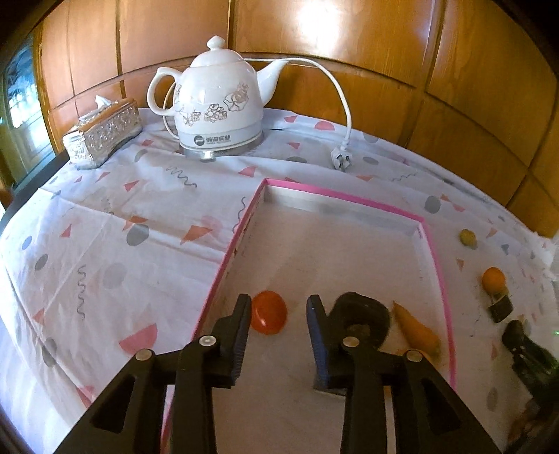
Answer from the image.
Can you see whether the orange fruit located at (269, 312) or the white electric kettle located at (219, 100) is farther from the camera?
the white electric kettle
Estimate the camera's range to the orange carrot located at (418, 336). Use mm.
130 mm
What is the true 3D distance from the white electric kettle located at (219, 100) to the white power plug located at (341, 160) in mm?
197 mm
